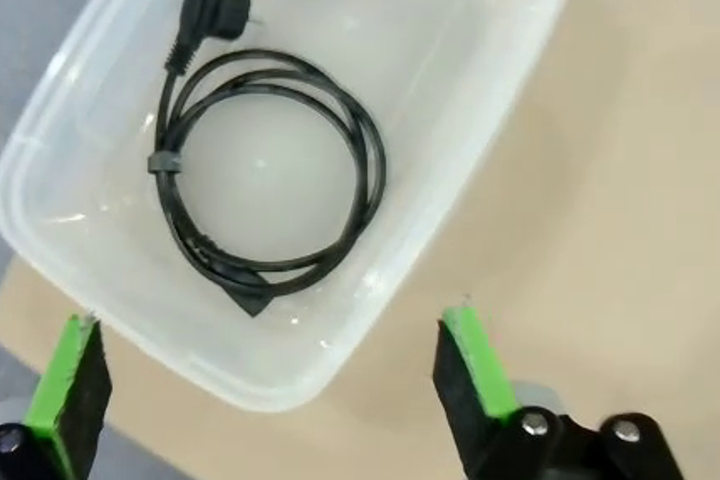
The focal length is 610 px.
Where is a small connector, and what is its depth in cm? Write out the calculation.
Position in the image: (215, 12)
Edge pixels: (180, 22), (237, 38)
Size in pixels = √((237 - 180)² + (38 - 22)²) = 59 px
Actual size ≈ 3.6 cm
Depth = focal length × actual size / size in pixels = 610 × 3.6 / 59 = 37.2 cm
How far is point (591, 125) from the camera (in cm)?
38.4
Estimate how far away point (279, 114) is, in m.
0.398
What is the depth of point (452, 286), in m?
0.387
